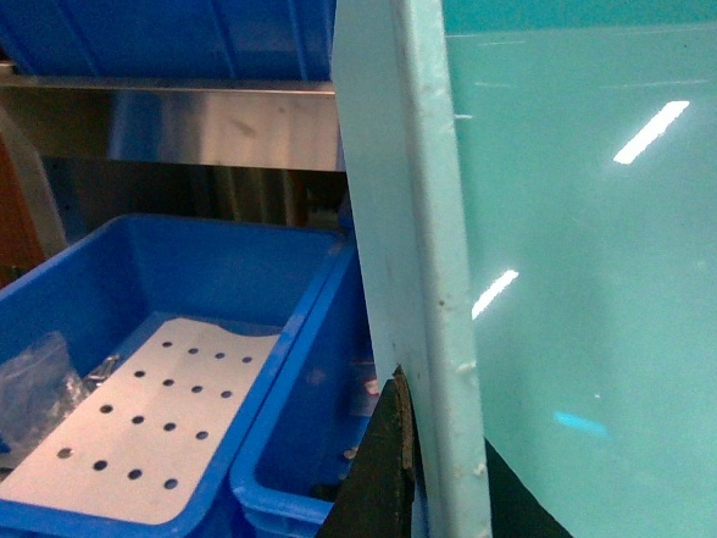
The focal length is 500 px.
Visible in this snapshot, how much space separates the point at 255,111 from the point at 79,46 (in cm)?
19.5

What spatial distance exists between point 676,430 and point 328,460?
472mm

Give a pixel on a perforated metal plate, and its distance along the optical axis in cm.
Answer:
[150, 410], 51.4 cm

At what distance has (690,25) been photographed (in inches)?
6.66

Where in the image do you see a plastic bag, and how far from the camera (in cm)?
(28,388), 55.3 cm

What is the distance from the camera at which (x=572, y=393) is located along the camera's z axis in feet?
0.503

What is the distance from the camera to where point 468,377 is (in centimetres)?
6.2

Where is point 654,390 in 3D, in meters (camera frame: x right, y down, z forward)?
(0.095, 0.039, 0.156)

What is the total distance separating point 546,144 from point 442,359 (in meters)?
0.123

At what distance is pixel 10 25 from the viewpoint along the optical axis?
0.491 meters

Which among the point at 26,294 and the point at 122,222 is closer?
the point at 26,294

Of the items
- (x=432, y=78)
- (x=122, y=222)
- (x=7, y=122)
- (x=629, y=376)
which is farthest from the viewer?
(x=122, y=222)

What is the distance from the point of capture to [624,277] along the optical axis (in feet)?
0.527

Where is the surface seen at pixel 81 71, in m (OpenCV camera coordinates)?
(-0.284, -0.203, 0.521)

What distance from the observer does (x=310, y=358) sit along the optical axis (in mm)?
465

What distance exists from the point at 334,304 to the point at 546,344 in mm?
403

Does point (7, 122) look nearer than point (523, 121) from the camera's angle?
No

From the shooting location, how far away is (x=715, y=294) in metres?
0.163

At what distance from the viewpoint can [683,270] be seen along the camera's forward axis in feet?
0.534
